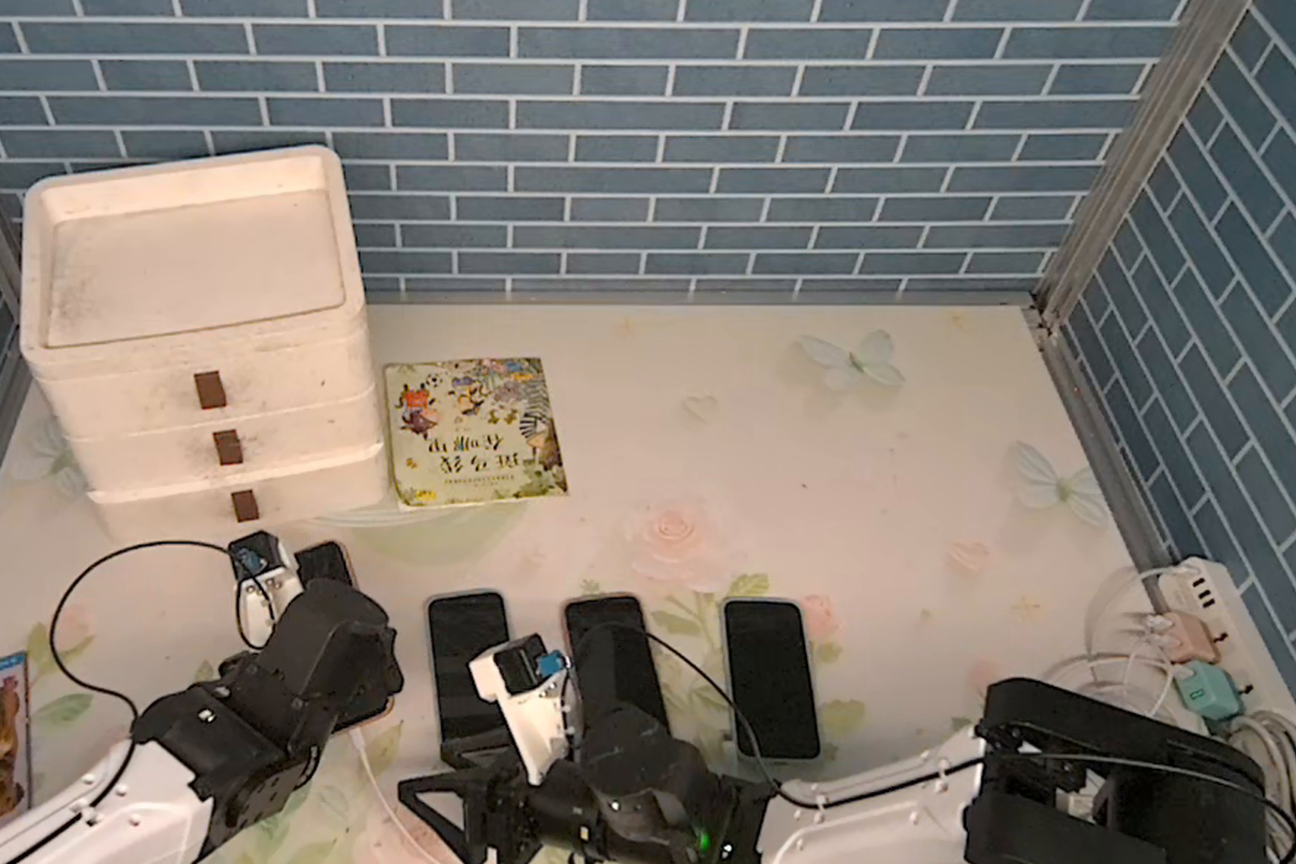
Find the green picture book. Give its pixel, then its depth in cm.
(475, 429), 111.4 cm
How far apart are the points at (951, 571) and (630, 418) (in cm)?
34.1
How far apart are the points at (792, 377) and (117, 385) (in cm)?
69.6
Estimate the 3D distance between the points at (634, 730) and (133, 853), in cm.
29.3
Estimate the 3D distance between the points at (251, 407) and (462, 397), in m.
0.279
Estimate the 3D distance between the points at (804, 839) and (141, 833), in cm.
35.8
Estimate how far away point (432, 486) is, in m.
1.061
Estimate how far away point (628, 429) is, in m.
1.120
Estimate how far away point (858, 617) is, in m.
0.988
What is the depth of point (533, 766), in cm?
73.1
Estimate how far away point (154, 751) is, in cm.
58.0
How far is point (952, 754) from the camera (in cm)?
53.3
